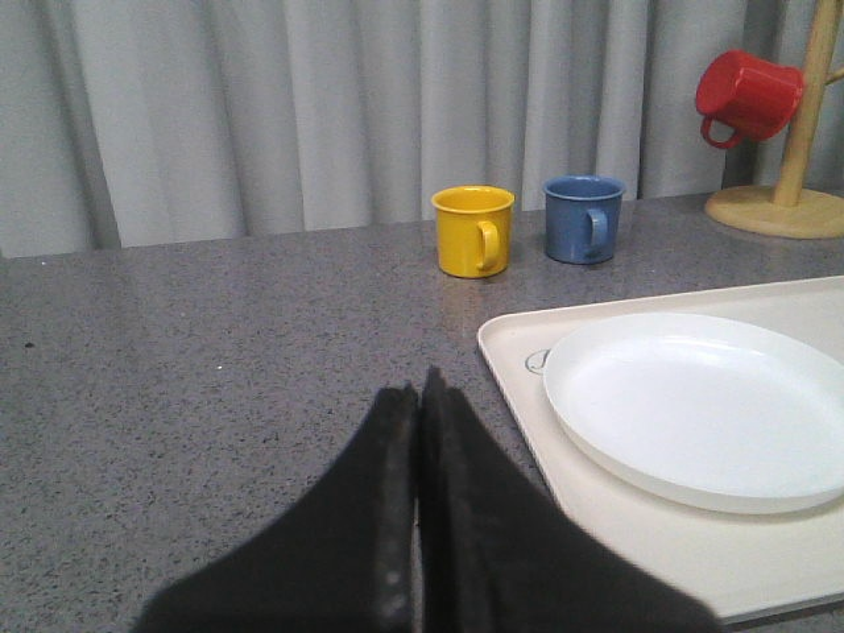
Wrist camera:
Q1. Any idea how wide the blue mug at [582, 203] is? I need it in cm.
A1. I'd estimate 6.5 cm.

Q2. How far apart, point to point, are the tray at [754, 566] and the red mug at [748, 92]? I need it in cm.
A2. I'd say 47.5 cm.

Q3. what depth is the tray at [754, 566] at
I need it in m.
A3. I'd say 0.290 m.

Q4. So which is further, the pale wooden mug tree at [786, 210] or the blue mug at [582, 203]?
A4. It's the pale wooden mug tree.

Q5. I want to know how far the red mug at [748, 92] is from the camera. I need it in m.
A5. Around 0.615 m.

